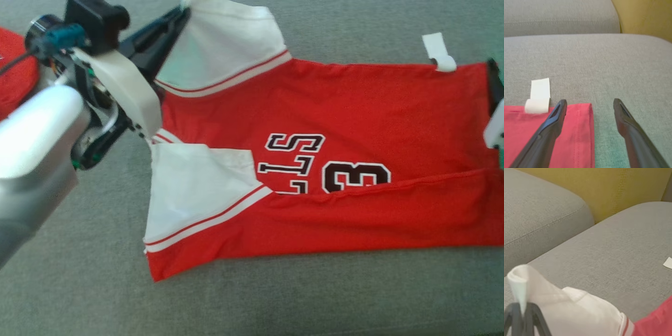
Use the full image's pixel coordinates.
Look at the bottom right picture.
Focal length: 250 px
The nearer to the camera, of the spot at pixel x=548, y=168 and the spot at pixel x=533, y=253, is the spot at pixel x=533, y=253.
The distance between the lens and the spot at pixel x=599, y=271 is 36.9 centimeters.
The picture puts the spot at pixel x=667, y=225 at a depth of 52.8 centimeters.
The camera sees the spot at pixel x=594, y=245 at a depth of 44.5 centimeters.
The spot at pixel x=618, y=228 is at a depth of 50.9 centimeters.
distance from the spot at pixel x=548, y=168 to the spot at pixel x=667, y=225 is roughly 42.7 centimeters
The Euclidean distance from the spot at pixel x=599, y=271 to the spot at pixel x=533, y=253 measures 20.3 centimeters.
